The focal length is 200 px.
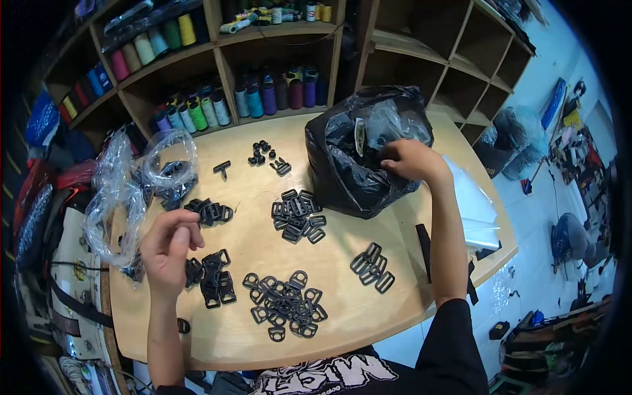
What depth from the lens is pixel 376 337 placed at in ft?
1.060

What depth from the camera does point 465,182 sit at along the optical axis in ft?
1.502

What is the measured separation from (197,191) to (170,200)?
0.233 ft

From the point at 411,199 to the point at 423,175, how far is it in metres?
0.181

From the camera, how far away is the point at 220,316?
12.41 inches

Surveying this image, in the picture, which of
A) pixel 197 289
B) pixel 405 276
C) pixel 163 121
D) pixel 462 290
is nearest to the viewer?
pixel 462 290

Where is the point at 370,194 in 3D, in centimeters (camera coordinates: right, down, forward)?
(10.1, -2.2, 35.2)

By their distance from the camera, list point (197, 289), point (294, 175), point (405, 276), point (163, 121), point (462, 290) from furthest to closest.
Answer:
point (163, 121)
point (294, 175)
point (405, 276)
point (197, 289)
point (462, 290)

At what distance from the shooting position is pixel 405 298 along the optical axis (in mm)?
348

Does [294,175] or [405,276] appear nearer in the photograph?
[405,276]

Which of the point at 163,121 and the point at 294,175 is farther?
the point at 163,121

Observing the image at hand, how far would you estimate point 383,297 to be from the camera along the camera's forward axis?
0.349 m

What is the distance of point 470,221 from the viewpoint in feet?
1.228

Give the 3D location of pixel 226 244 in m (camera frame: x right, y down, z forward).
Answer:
(-0.176, 0.075, 0.377)

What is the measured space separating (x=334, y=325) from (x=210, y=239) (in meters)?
0.297

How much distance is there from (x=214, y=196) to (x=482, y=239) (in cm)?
65.8

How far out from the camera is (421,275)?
36.8 centimetres

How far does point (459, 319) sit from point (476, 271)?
0.219m

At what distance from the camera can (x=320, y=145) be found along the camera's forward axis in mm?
343

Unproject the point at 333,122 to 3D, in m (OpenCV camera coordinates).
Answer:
(0.035, -0.147, 0.332)

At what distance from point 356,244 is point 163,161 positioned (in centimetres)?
53.2

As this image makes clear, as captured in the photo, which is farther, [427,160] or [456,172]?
[456,172]

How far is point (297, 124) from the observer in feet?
1.755
